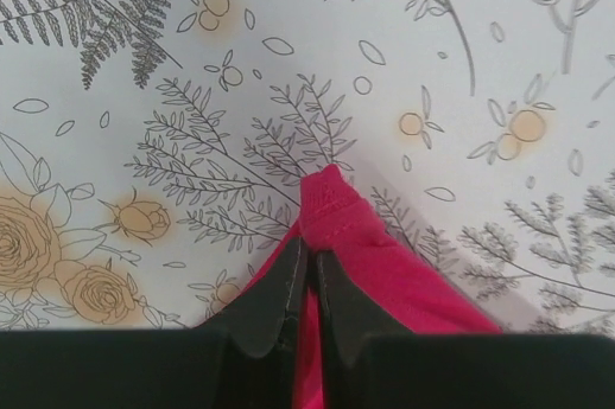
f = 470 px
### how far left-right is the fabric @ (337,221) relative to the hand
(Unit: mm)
right 9

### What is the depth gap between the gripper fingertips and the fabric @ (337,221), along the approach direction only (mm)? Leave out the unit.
11

